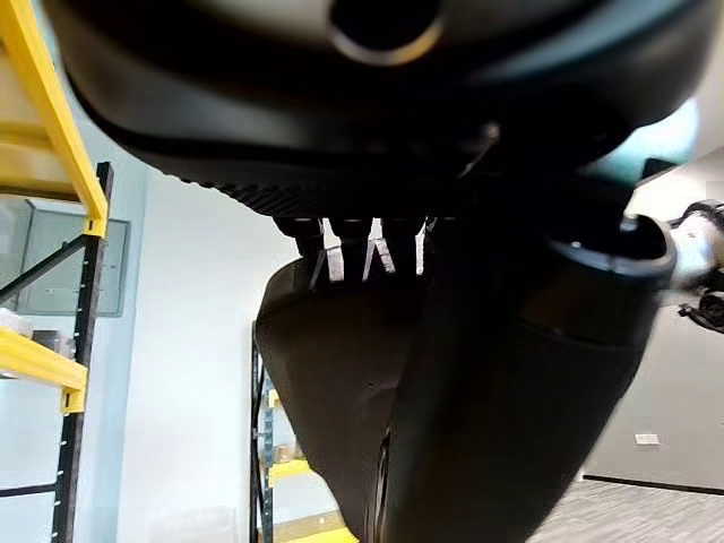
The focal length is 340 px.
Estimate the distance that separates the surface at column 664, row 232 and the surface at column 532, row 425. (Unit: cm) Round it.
5 cm
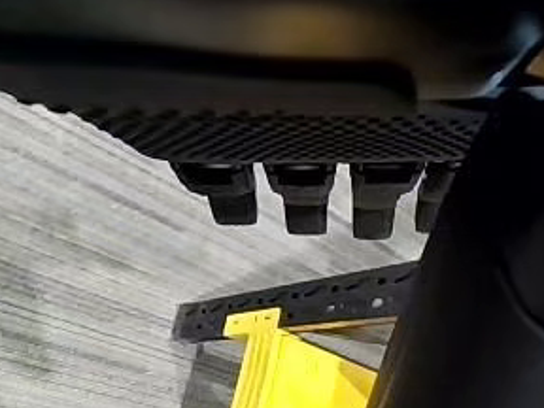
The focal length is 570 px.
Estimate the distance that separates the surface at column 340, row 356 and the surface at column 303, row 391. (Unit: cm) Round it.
6 cm
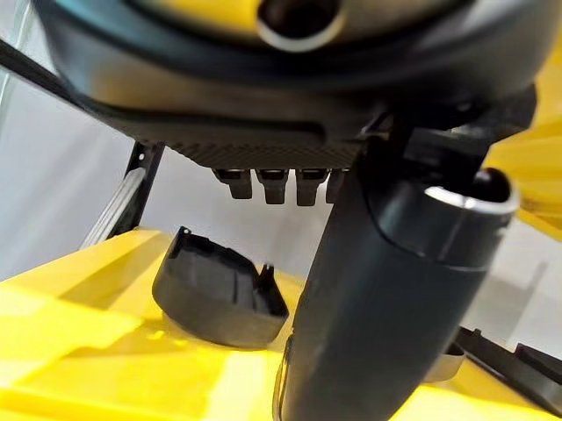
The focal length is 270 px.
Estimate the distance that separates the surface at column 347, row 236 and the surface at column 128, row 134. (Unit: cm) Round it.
6 cm
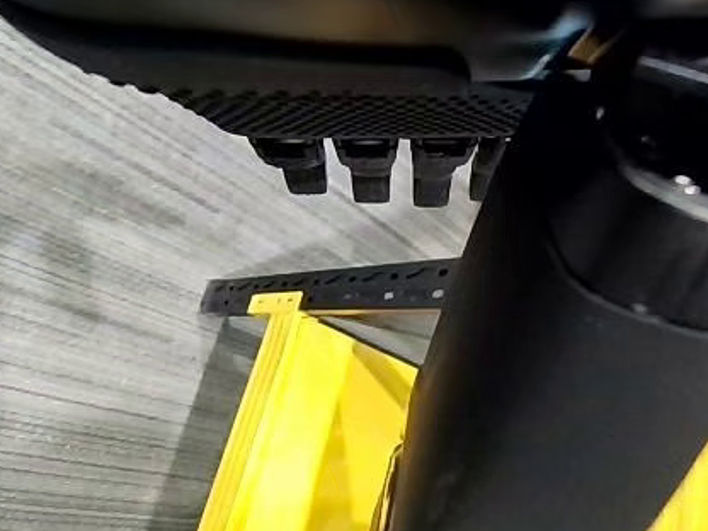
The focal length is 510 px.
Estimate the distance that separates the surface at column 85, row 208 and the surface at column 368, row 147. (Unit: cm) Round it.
58 cm
